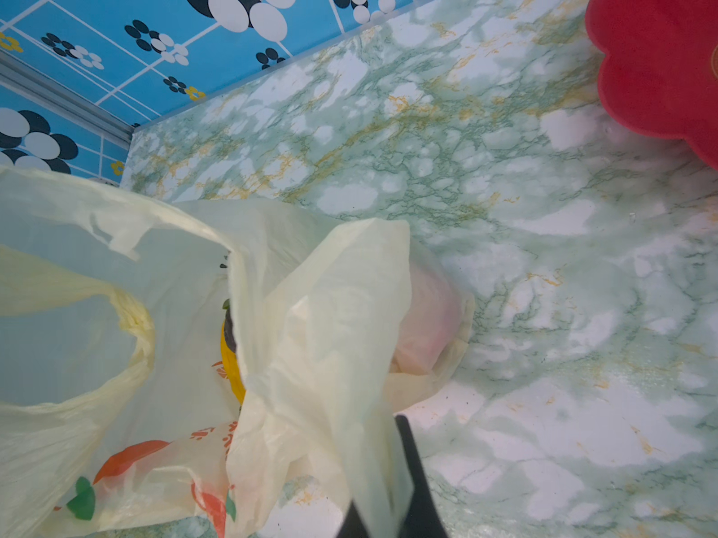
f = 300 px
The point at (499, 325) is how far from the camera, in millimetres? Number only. 256
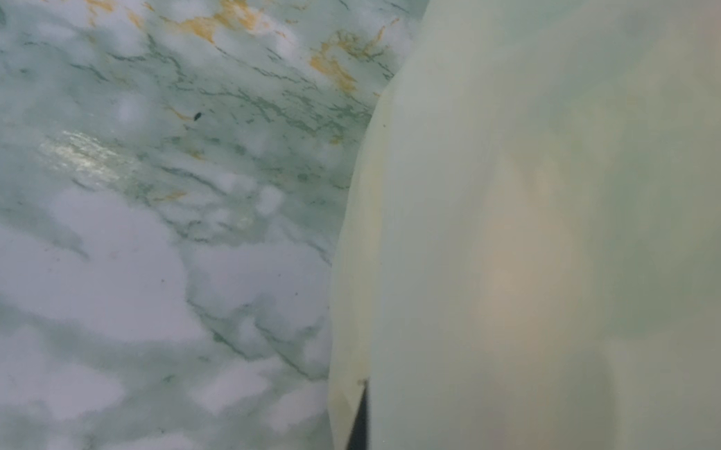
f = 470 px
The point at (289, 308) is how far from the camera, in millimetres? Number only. 151
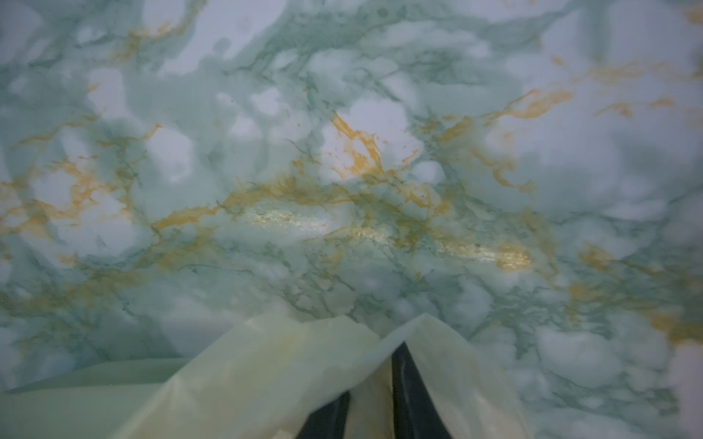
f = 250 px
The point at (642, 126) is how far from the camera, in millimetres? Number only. 105
